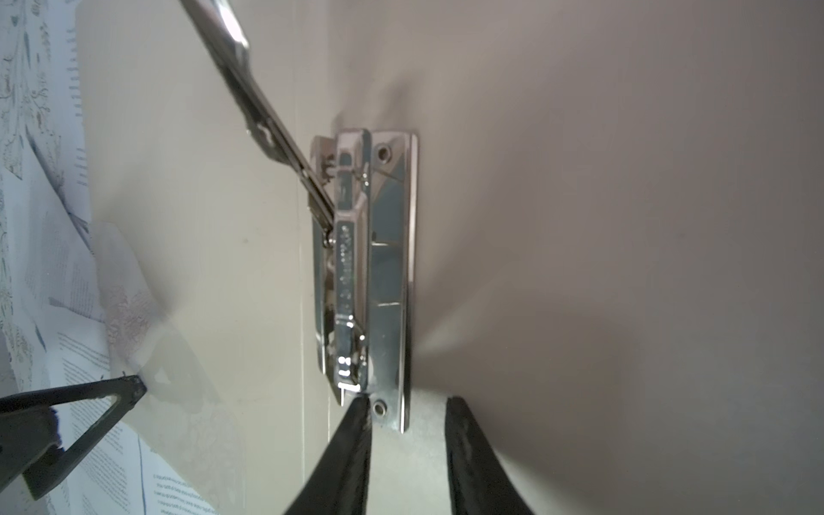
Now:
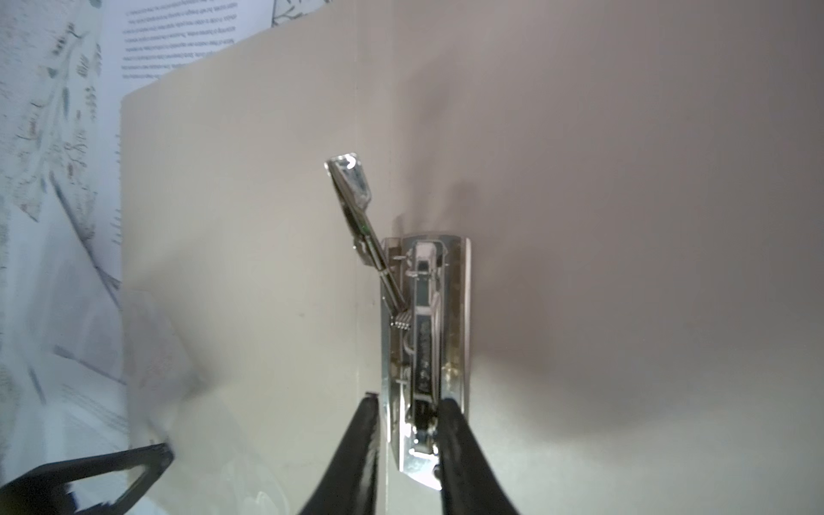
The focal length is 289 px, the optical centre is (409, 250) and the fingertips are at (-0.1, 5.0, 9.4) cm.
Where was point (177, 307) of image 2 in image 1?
[135, 237]
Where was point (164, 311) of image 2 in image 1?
[126, 241]
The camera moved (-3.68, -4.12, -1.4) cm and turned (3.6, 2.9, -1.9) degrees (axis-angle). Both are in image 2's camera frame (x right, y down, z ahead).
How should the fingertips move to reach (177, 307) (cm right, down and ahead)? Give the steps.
In image 1: (135, 237)
Lens distortion: small
Without the rotation = (135, 237) rotated by (-3.6, -2.9, 1.9) degrees = (107, 245)
Parallax in x = 107 - 177 = -70 px
Pixels from centre = 107 - 409 = -302 px
Depth = (focal length * move right - pixels from centre * move ahead) / parallax = (289 * (-3.68) - (-302) * (-1.4)) / (-70) = (-1063.52 - 422.8) / (-70) = -1486.32 / (-70) = 21.2 cm
Right of the camera ≈ -17.1 cm
Down from the camera ≈ 4.0 cm
From the fingertips = (right, down, depth) - fingertips = (-17.1, 4.0, 21.2) - (-0.1, 5.0, 9.4) = (-17.0, -1.0, 11.8) cm
Would closing now pinch that exact spot? no
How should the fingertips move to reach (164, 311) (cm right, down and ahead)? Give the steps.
In image 1: (126, 241)
Lens distortion: small
Without the rotation = (126, 241) rotated by (-3.6, -2.9, 1.9) degrees = (96, 249)
Parallax in x = 96 - 164 = -68 px
Pixels from centre = 96 - 409 = -313 px
Depth = (focal length * move right - pixels from centre * move ahead) / parallax = (289 * (-3.68) - (-313) * (-1.4)) / (-68) = (-1063.52 - 438.2) / (-68) = -1501.72 / (-68) = 22.1 cm
Right of the camera ≈ -18.8 cm
Down from the camera ≈ 4.4 cm
From the fingertips = (right, down, depth) - fingertips = (-18.8, 4.4, 22.1) - (-0.1, 5.0, 9.4) = (-18.7, -0.6, 12.7) cm
Would closing now pinch that exact spot? no
